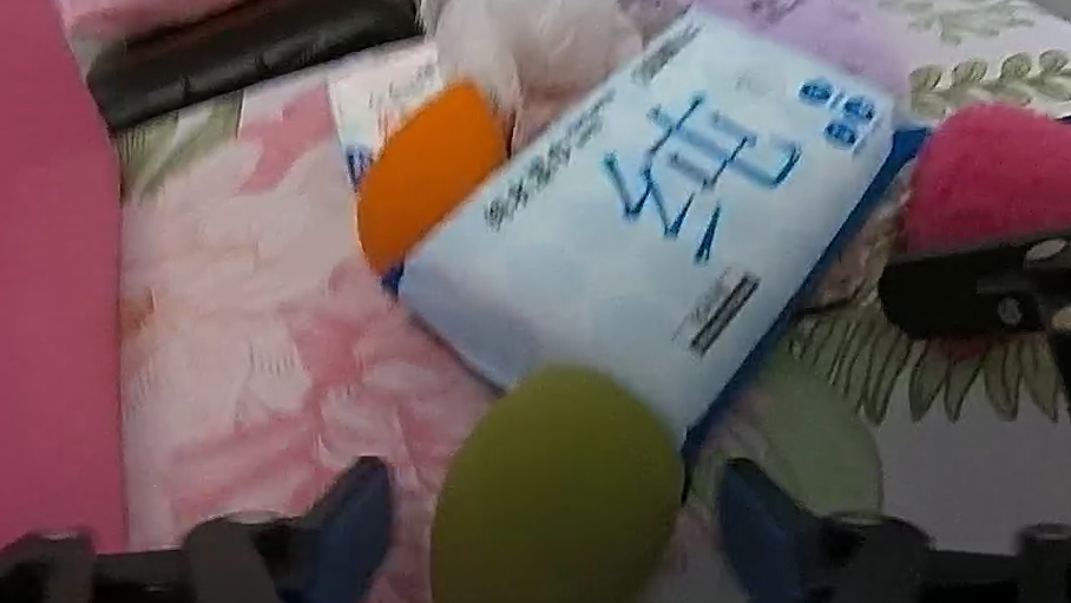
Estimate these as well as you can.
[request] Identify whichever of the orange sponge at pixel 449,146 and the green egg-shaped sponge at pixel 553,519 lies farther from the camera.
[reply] orange sponge
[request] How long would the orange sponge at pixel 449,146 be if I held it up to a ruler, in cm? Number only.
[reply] 4.6
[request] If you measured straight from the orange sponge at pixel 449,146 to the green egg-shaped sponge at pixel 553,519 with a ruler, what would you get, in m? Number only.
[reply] 0.106
